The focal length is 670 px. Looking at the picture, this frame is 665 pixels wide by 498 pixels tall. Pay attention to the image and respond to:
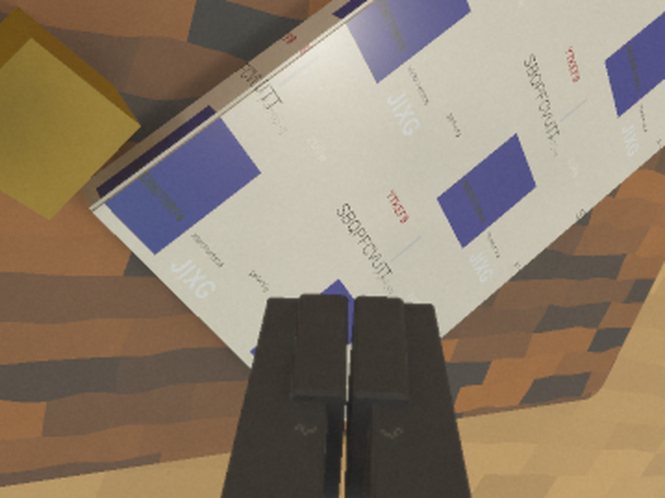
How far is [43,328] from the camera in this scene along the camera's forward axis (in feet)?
0.64

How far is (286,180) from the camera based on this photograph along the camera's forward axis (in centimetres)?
19.0

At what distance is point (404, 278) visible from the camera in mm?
232

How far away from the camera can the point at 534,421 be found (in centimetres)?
35.1

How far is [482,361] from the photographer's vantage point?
30.3 cm

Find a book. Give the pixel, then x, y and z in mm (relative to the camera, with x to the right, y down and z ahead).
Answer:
(426, 108), at (29, -43, 200)

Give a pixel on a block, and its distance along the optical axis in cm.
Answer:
[28,115], 13.5 cm

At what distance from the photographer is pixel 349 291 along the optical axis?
22.3cm

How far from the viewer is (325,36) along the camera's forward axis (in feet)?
0.57

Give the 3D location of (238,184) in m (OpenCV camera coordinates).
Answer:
(-0.026, -0.018, 0.183)

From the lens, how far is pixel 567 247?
0.29 metres
